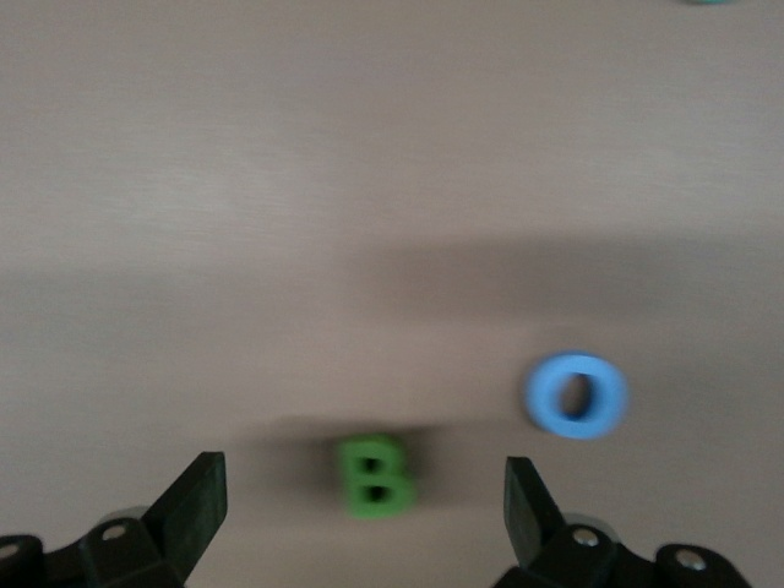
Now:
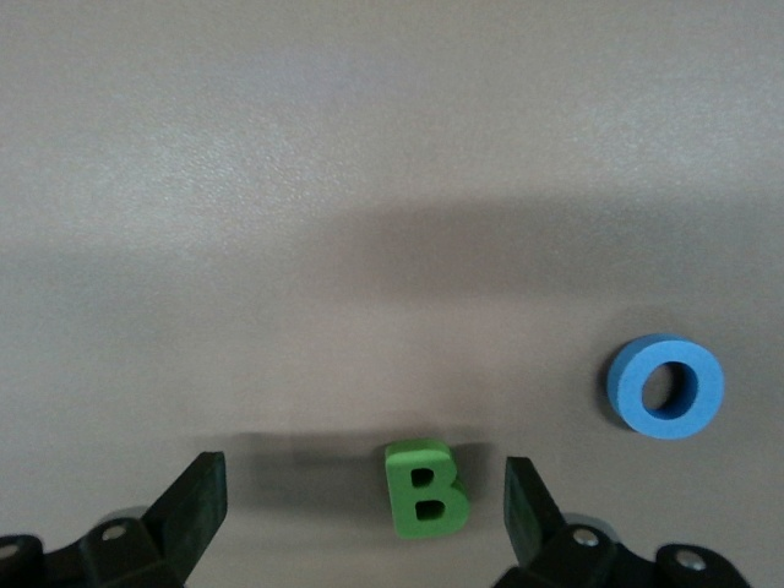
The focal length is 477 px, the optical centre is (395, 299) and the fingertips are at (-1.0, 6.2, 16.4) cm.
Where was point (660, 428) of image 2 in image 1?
[571, 428]
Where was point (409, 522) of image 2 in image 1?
[361, 504]
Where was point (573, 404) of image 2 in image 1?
[499, 408]
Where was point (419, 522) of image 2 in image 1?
[369, 505]
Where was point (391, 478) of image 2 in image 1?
[345, 466]
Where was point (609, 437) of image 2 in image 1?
[526, 435]
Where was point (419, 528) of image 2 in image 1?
[369, 510]
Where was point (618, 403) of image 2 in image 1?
[535, 407]
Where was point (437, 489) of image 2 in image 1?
[385, 476]
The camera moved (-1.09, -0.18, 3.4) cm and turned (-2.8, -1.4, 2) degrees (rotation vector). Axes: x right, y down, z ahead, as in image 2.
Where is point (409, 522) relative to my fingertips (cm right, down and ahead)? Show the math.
In image 1: (361, 504)
Lens distortion: small
Corrected for the turn = (361, 504) rotated by (2.8, 1.4, -2) degrees = (380, 478)
Shift in y = 478 - 522 = -44 px
Pixels from centre = 478 - 299 = 179 px
Depth = (focal length * move down - pixels from centre * move ahead) / shift = (477 * (-0.18) - 179 * 3.4) / (-44) = (-85.86 - 608.6) / (-44) = -694.46 / (-44) = 15.8 cm
Right of the camera = (x - centre x) * depth / focal length = (409 - 395) * 15.8 / 477 = 0.5 cm
Down from the camera = (y - centre y) * depth / focal length = (522 - 299) * 15.8 / 477 = 7.4 cm
Offset = (right, down, depth) - fingertips = (0.5, 7.4, 15.8) - (-1.0, 6.2, 16.4) = (1.5, 1.2, -0.6) cm
Between the fingers? maybe
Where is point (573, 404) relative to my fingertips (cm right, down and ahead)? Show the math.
In image 1: (499, 408)
Lens distortion: small
Corrected for the turn = (499, 408) rotated by (2.8, 1.4, -2) degrees = (514, 380)
Shift in x = 514 - 573 = -59 px
Pixels from centre = 514 - 395 = 119 px
Depth = (focal length * move right - pixels from centre * move ahead) / shift = (477 * (-1.09) - 119 * 3.4) / (-59) = (-519.93 - 404.6) / (-59) = -924.53 / (-59) = 15.7 cm
Right of the camera = (x - centre x) * depth / focal length = (573 - 395) * 15.7 / 477 = 5.9 cm
Down from the camera = (y - centre y) * depth / focal length = (404 - 299) * 15.7 / 477 = 3.5 cm
Offset = (right, down, depth) - fingertips = (5.9, 3.5, 15.7) - (-1.0, 6.2, 16.4) = (6.9, -2.7, -0.7) cm
Between the fingers? no
